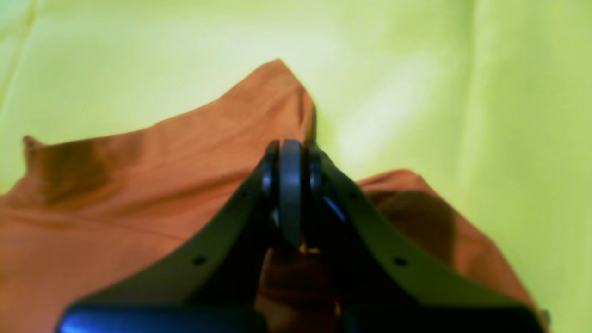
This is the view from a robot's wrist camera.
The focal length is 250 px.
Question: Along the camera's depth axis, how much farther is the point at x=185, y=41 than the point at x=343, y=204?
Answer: 7.0 cm more distance.

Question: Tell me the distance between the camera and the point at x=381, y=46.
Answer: I'd estimate 14.0 cm.

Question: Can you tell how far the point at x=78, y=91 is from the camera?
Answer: Estimated at 14.6 cm.

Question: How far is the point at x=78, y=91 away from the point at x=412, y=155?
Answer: Looks like 19.1 cm.

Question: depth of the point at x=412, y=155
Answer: Looks like 13.0 cm.

